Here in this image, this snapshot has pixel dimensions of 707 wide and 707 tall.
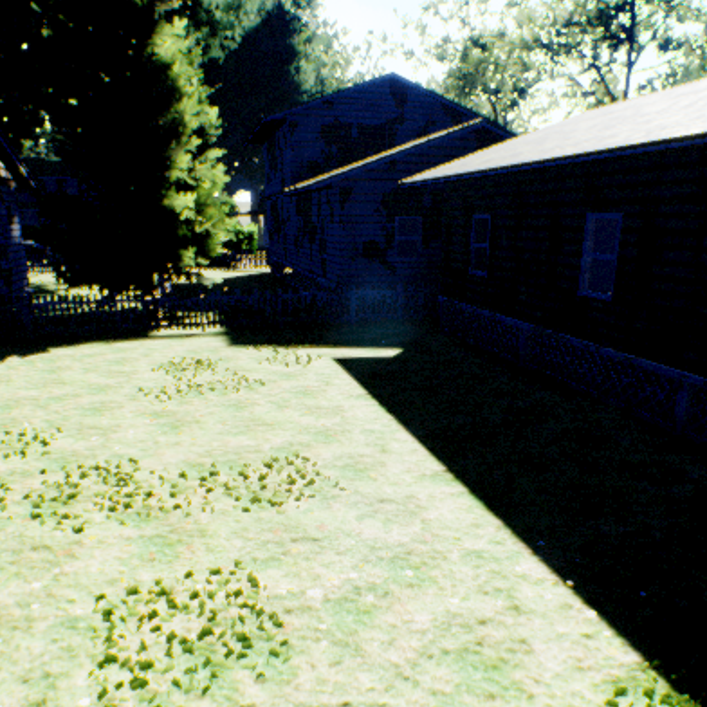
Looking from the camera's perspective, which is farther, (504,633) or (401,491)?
(401,491)

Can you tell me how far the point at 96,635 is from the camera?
4835mm

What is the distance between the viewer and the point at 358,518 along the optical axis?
6.86 meters

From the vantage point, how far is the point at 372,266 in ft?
70.3

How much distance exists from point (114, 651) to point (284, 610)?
57.4 inches

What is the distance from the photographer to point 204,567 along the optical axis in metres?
5.89

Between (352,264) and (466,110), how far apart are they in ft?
47.7

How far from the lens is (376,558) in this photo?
6015 millimetres

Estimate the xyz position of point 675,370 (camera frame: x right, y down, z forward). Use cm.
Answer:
(530, 31, 940)

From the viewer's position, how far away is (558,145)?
12144 millimetres

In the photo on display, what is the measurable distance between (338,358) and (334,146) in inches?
714

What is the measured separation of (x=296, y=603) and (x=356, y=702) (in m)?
1.32

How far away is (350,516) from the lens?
22.7 ft

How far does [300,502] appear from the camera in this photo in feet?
23.9

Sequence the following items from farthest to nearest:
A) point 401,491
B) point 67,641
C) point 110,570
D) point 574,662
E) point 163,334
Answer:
point 163,334, point 401,491, point 110,570, point 67,641, point 574,662

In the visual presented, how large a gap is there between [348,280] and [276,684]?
1779 centimetres

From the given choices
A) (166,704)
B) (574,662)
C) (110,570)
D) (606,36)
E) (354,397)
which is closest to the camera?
(166,704)

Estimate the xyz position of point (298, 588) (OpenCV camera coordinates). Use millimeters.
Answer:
(-540, 2327, 5504)

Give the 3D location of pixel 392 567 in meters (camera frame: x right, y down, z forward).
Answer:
(0.41, 2.25, 5.85)

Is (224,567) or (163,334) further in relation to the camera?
(163,334)

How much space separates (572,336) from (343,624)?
29.6 feet

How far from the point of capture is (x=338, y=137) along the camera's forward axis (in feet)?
98.4

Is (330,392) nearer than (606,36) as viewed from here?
Yes
